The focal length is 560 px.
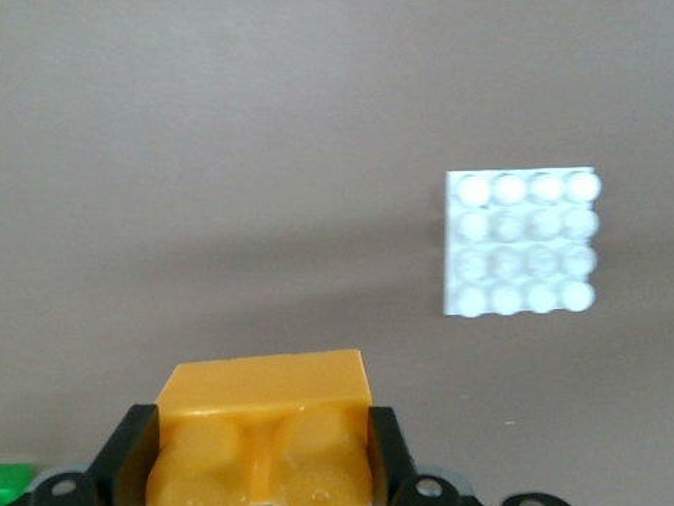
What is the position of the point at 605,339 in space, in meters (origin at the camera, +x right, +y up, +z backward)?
(0.249, -0.080, -0.541)

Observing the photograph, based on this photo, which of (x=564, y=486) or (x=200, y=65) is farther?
(x=564, y=486)

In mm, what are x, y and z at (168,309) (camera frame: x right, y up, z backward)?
(-145, -49, -473)

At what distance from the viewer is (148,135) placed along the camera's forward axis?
439 mm

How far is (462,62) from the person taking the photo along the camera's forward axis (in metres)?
0.465

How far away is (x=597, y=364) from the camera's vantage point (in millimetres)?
545

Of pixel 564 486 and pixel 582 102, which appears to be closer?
pixel 582 102

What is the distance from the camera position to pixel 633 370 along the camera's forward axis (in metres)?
0.552

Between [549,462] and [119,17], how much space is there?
55.6 centimetres

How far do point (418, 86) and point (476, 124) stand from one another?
60 mm

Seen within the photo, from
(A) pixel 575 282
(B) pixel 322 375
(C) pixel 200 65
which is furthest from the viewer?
(A) pixel 575 282

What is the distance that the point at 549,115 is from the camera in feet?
1.594

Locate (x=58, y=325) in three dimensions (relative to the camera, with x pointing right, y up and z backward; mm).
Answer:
(-238, -62, -462)

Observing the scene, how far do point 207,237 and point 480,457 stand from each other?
13.04 inches

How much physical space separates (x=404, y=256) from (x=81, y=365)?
297 millimetres

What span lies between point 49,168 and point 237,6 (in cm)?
20.1

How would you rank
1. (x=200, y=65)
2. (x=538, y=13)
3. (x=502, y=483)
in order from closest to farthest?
(x=200, y=65), (x=538, y=13), (x=502, y=483)

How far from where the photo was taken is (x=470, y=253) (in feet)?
1.589

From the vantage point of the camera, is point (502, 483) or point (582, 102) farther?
point (502, 483)

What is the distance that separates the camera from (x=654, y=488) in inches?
22.99

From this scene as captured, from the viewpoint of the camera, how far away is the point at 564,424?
0.554 meters

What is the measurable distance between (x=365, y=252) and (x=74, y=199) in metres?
0.249

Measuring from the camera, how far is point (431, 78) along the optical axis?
46.4 centimetres
